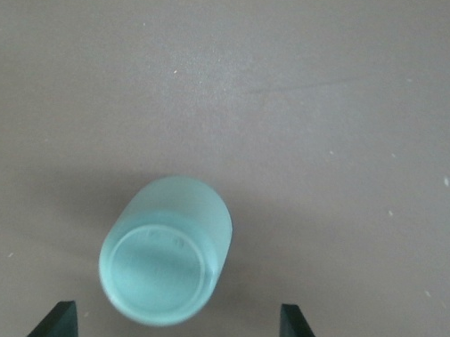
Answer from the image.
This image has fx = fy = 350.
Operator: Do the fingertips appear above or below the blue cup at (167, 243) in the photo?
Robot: In the photo, the fingertips are below the blue cup at (167, 243).
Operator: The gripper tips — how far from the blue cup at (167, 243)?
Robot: My estimate: 0.038 m.
